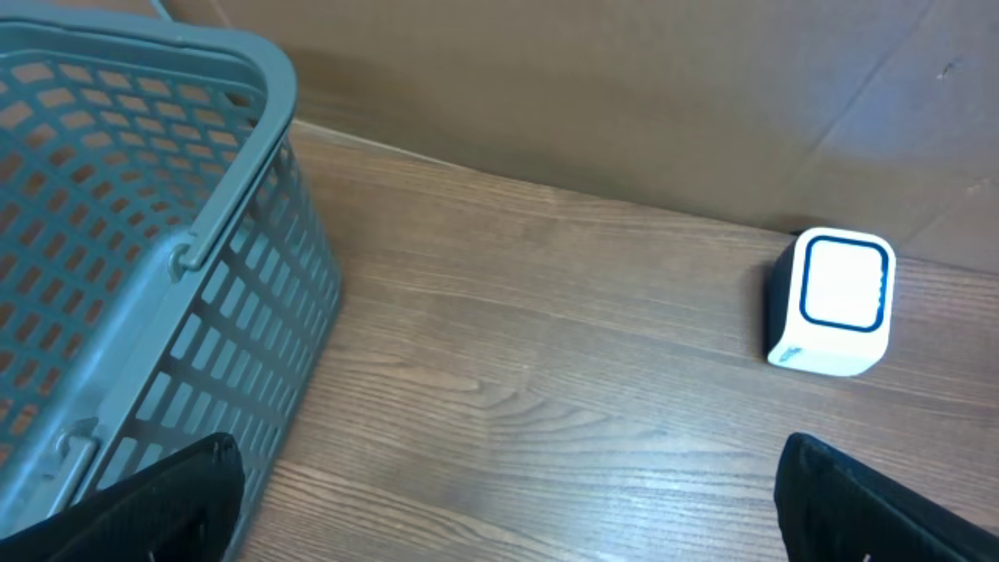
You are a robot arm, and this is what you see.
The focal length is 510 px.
1. What about the grey-blue plastic lattice basket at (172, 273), within 200 mm of the jaw tips? Answer in JSON.
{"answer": false}
